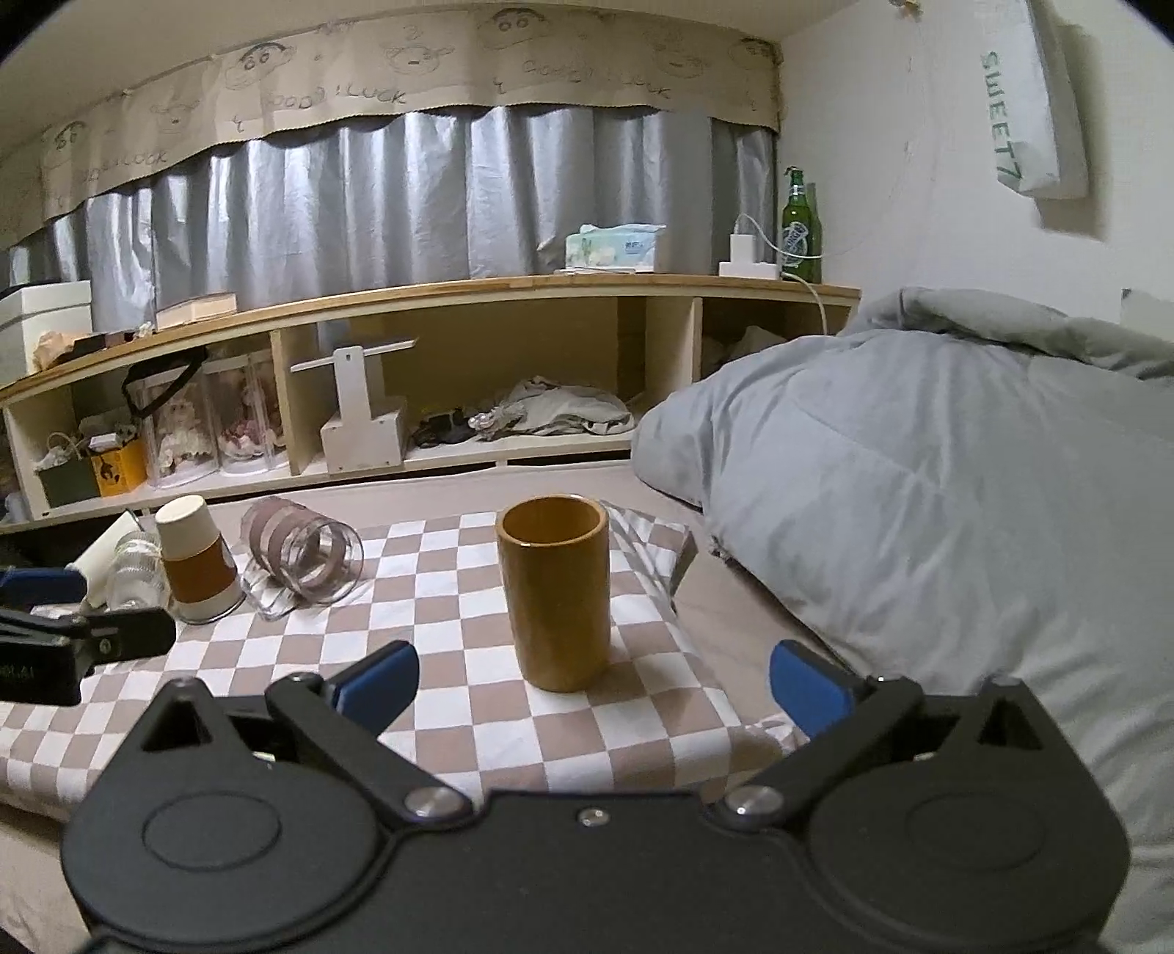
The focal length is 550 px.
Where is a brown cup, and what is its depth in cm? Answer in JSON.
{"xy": [536, 561], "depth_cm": 31.5}
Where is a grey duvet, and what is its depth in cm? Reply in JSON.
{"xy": [947, 481], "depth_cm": 39.8}
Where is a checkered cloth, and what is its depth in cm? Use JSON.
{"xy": [658, 723], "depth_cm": 33.4}
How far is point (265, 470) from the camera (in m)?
0.834
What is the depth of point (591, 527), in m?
0.353
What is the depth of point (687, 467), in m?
0.742
